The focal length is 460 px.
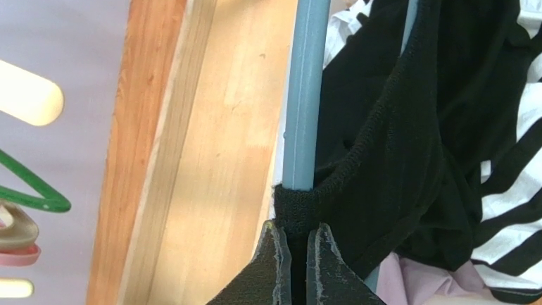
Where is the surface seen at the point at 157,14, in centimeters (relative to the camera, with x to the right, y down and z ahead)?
(-20.5, -25.0, 86.6)

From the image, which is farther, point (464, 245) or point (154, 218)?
point (154, 218)

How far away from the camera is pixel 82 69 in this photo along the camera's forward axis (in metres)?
0.822

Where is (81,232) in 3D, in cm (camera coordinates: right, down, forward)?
(-32.3, 13.8, 79.8)

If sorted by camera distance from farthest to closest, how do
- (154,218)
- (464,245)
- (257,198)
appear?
(154,218) → (257,198) → (464,245)

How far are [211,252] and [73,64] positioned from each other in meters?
0.413

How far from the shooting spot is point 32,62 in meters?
0.753

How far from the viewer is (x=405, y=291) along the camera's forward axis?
377 mm

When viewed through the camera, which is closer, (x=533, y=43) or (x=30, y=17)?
(x=533, y=43)

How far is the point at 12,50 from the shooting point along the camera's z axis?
28.64 inches

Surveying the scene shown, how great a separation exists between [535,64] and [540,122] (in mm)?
56

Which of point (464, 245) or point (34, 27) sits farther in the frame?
point (34, 27)

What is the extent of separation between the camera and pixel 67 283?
2.522 feet

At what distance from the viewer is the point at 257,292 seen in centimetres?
8.9

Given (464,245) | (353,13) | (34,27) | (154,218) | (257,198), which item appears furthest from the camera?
(34,27)

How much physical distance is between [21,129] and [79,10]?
237 millimetres

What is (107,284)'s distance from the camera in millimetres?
770

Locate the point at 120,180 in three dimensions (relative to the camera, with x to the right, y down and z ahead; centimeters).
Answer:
(-26.1, 5.0, 81.4)

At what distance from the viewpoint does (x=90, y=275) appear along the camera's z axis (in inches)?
31.51

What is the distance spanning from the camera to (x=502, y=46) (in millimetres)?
366

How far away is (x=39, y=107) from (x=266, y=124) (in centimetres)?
41.5

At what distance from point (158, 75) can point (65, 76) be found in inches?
5.88
